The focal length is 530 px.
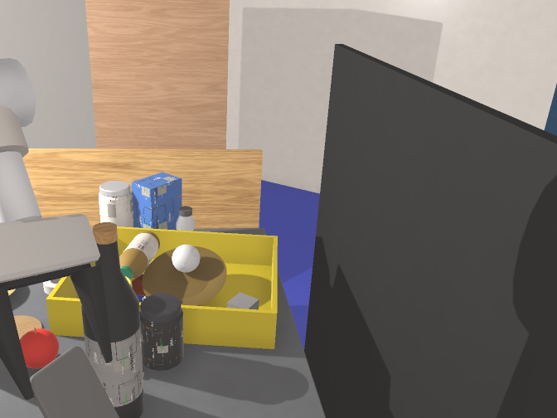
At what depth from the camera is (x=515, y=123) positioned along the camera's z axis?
0.59 m

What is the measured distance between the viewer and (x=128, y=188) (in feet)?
3.91

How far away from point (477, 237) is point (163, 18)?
1.56 metres

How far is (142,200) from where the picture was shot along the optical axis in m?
1.18

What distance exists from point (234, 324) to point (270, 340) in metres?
0.07

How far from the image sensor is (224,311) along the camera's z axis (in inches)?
35.81

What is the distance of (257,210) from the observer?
1.55m

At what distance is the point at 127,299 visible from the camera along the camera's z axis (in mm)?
693

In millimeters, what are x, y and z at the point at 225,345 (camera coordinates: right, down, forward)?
(-94, 241, 938)

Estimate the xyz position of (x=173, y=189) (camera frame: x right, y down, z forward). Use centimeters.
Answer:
(-24.1, -4.4, 120.8)

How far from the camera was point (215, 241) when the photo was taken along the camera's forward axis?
118.3 cm

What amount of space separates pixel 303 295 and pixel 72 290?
1.73m

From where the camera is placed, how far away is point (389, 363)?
939mm

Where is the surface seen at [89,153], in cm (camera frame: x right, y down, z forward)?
(-50.4, -14.7, 139.8)

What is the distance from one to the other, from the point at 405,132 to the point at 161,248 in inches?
24.00

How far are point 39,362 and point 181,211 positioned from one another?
0.45 meters

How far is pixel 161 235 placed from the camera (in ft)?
3.86
